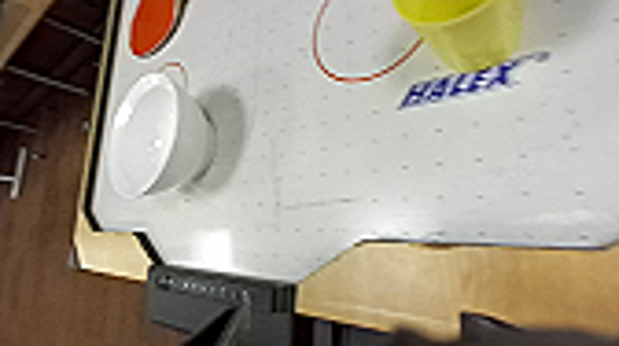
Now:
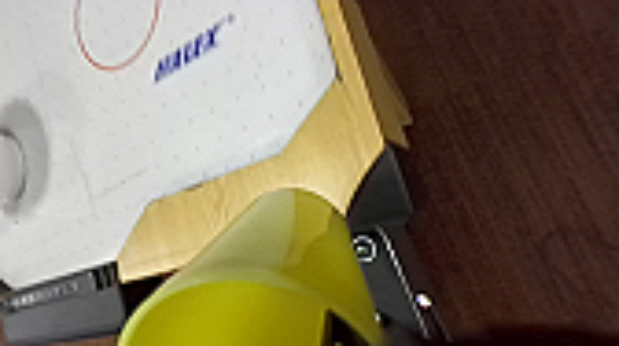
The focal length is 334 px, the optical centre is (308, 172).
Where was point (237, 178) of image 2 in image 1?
[510, 257]
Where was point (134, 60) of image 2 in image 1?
[378, 78]
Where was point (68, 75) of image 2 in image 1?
[289, 76]
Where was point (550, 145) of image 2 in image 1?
out of view
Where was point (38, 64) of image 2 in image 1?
[259, 59]
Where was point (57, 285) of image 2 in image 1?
[224, 284]
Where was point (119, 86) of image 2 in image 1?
[349, 101]
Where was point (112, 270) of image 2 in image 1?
[290, 295]
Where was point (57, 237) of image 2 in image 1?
[226, 230]
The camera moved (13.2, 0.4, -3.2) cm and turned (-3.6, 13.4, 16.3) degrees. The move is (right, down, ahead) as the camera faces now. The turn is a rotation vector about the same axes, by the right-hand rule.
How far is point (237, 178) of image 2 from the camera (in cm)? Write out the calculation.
In image 1: (510, 257)
Lens distortion: small
Without the rotation = (510, 257) rotated by (3.6, -13.4, -16.3) degrees = (425, 185)
Disparity in x = 425 − 237 = 188 px
Pixels from centre = 425 − 308 = 117 px
Depth = (focal length × move right − pixels from centre × move ahead) / disparity = (334 × 13.2 − 117 × (-3.2)) / 188 = (4408.8 − (-374.4)) / 188 = 4783.2 / 188 = 25.4 cm
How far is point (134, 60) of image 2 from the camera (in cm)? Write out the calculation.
In image 1: (378, 78)
Lens distortion: small
Without the rotation = (378, 78) rotated by (3.6, -13.4, -16.3) degrees = (268, 51)
Disparity in x = 268 − 134 = 134 px
Pixels from centre = 268 − 308 = -40 px
Depth = (focal length × move right − pixels from centre × move ahead) / disparity = (334 × 13.2 − (-40) × (-3.2)) / 134 = (4408.8 − 128) / 134 = 4280.8 / 134 = 31.9 cm
